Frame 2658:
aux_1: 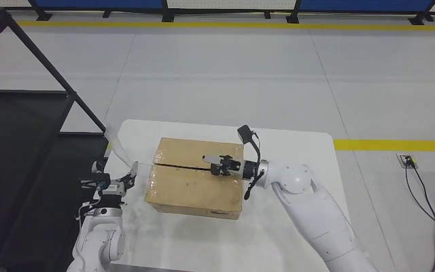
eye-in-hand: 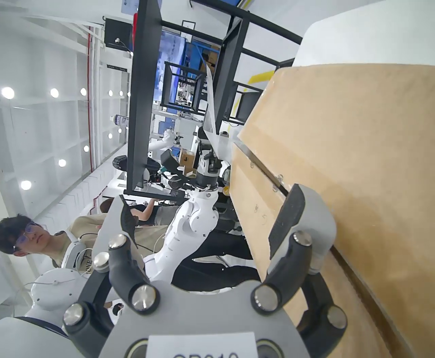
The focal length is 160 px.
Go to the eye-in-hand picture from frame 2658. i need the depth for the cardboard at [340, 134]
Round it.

13 centimeters

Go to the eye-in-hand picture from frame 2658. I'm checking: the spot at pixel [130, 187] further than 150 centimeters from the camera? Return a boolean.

False

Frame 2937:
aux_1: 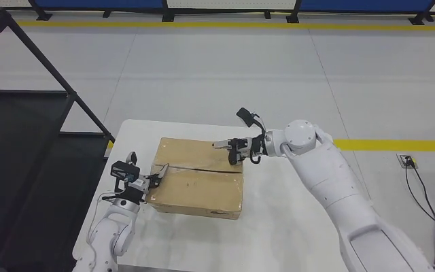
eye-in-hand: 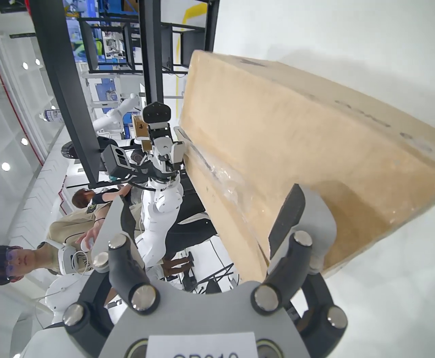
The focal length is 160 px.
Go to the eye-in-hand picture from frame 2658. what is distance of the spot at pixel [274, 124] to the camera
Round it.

22 centimeters

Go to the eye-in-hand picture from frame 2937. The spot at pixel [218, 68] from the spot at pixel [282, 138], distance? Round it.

13 centimeters

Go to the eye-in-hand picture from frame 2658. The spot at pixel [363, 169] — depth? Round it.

11 centimeters

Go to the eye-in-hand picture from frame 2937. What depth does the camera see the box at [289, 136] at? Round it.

12 centimeters

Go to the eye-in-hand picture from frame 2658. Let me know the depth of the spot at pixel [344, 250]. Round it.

10 centimeters

